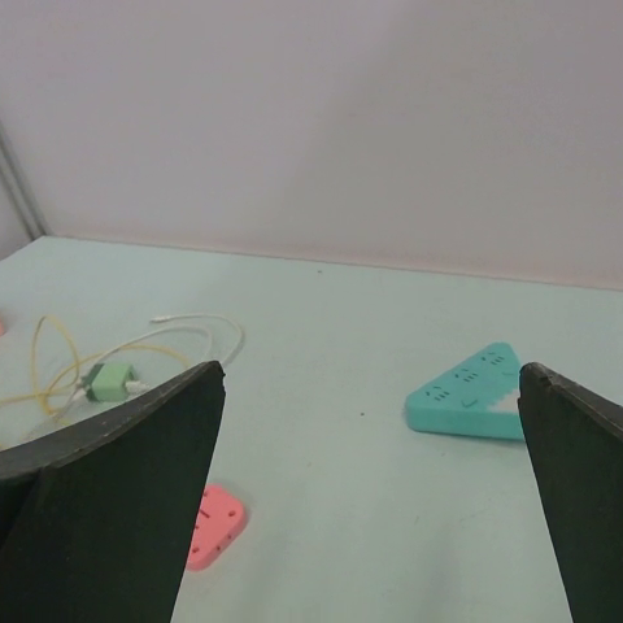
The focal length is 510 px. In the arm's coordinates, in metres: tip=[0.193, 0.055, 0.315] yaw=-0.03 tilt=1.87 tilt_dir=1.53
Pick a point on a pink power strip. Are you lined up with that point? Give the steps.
Pink power strip: pixel (221, 515)
Spot straight below the gripper: below the picture
Gap right in the picture ~ -0.150 m
Gap up in the picture ~ 0.149 m
Picture right, in the arm's axes = (cos(yaw), sin(yaw)) = (cos(-0.03), sin(-0.03)) = (1.000, -0.030)
Picture up, in the arm's axes = (-sin(yaw), cos(yaw)) = (0.030, 1.000)
Move = gap right * picture right + gap up * picture up = -0.150 * (1.000, -0.030) + 0.149 * (0.030, 1.000) = (-0.146, 0.153) m
Goal = tip + move = (0.193, 0.055) + (-0.146, 0.153) = (0.047, 0.208) m
Distance to move = sqrt((-0.146)**2 + 0.153**2) = 0.211 m
Lined up (within 0.02 m)? 0.211 >= 0.02, so no
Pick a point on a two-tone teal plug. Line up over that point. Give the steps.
Two-tone teal plug: pixel (469, 401)
Spot straight below the gripper: below the picture
Gap right in the picture ~ 0.076 m
Gap up in the picture ~ 0.247 m
Picture right, in the arm's axes = (cos(yaw), sin(yaw)) = (cos(-0.03), sin(-0.03)) = (1.000, -0.030)
Picture up, in the arm's axes = (-sin(yaw), cos(yaw)) = (0.030, 1.000)
Move = gap right * picture right + gap up * picture up = 0.076 * (1.000, -0.030) + 0.247 * (0.030, 1.000) = (0.083, 0.245) m
Goal = tip + move = (0.193, 0.055) + (0.083, 0.245) = (0.276, 0.300) m
Distance to move = sqrt(0.083**2 + 0.245**2) = 0.259 m
Already lined up (within 0.02 m)? 0.259 >= 0.02, so no
